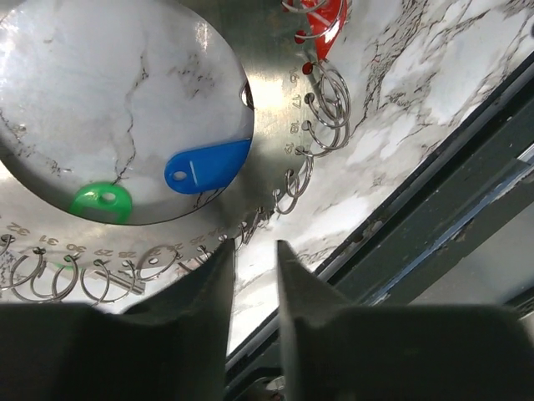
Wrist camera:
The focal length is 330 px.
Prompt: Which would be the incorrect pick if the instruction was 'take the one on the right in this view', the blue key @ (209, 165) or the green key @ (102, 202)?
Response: the green key

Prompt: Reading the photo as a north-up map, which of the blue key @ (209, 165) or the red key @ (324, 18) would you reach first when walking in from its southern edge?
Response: the blue key

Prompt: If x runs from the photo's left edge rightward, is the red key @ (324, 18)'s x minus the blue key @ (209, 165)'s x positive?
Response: yes

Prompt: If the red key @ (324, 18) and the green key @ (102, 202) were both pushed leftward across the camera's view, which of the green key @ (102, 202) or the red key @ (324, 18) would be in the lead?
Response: the green key

